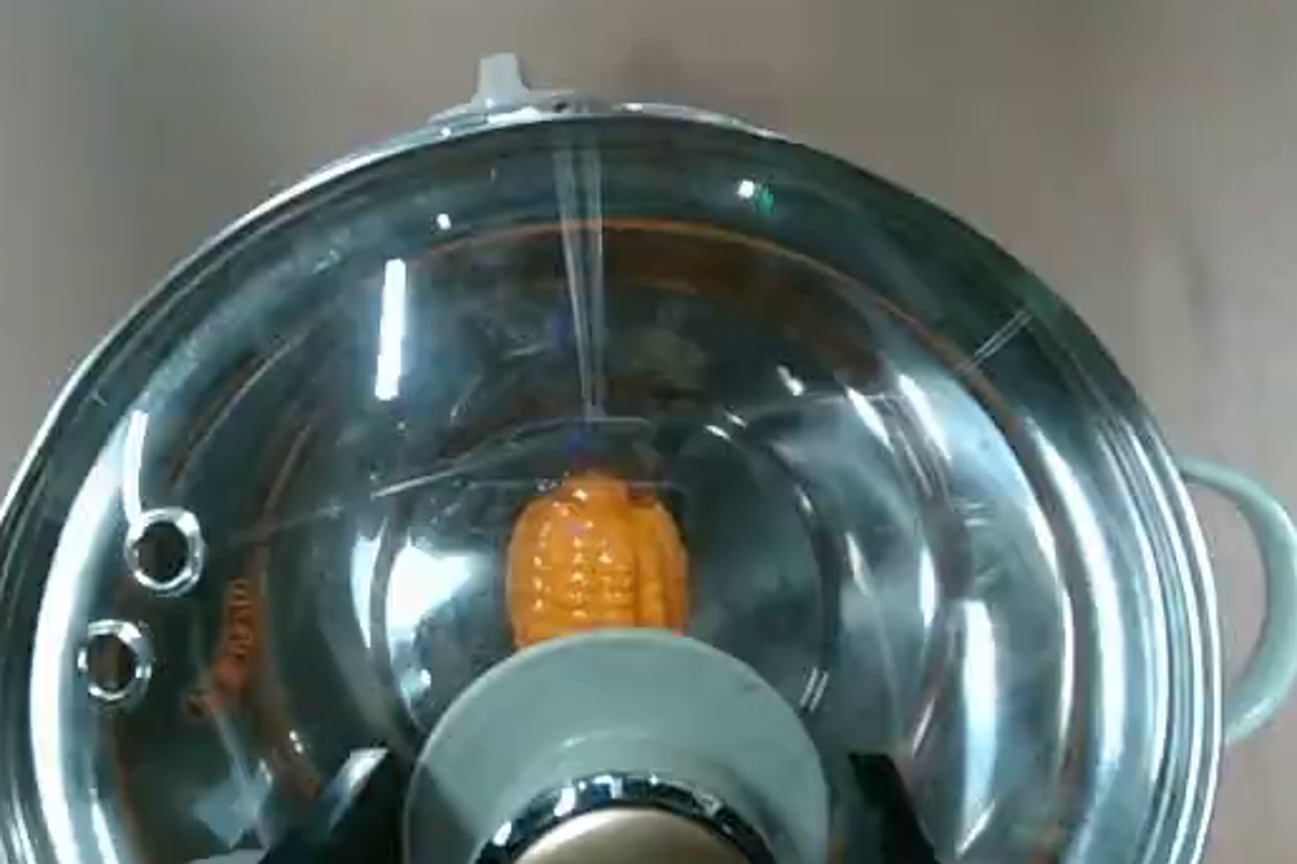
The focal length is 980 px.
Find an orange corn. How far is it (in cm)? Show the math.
Pixel: (598, 557)
Edges: (507, 565), (680, 546)
Size in pixels = sqrt((680 - 507)^2 + (565 - 546)^2) = 174 px
Physical size ≈ 4.2 cm
Distance from the camera = focal length * physical size / size in pixels = 980 * 4.2 / 174 = 23.7 cm
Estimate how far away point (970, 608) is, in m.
0.211
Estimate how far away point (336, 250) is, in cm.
18.2
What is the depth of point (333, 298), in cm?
19.0
